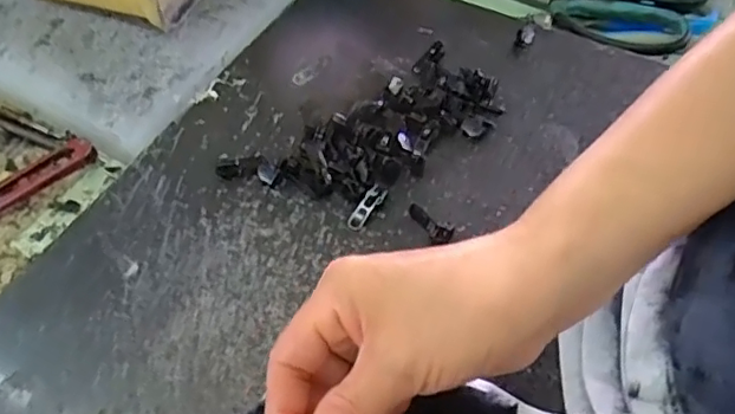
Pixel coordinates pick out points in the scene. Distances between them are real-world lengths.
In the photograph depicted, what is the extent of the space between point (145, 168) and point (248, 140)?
0.194ft

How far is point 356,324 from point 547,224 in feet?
0.254

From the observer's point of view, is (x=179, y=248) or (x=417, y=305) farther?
(x=179, y=248)

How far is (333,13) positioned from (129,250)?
0.703 ft

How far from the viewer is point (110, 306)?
31.9cm

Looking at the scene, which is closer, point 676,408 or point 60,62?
point 676,408

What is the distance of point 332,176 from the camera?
1.174ft

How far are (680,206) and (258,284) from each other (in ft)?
0.629

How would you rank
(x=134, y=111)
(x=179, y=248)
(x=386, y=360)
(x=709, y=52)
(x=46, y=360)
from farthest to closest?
(x=134, y=111)
(x=179, y=248)
(x=46, y=360)
(x=709, y=52)
(x=386, y=360)

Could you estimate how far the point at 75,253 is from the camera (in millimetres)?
338

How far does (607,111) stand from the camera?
38.2cm

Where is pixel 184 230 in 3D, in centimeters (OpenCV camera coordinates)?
(-9.5, 1.2, 34.4)

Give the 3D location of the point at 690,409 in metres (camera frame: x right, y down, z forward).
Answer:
(0.111, 0.070, 0.228)

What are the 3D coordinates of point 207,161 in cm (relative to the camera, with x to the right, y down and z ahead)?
(-9.0, -2.6, 37.2)

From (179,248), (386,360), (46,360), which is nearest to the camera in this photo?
(386,360)

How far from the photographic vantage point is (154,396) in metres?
0.294

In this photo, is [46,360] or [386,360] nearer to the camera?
[386,360]

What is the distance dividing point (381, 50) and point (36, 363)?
264mm

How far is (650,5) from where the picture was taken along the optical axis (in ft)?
1.460

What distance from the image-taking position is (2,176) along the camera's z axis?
0.406 meters

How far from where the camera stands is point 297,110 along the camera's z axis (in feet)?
1.305

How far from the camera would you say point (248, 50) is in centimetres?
43.2

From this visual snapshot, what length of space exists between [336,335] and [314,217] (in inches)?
4.66
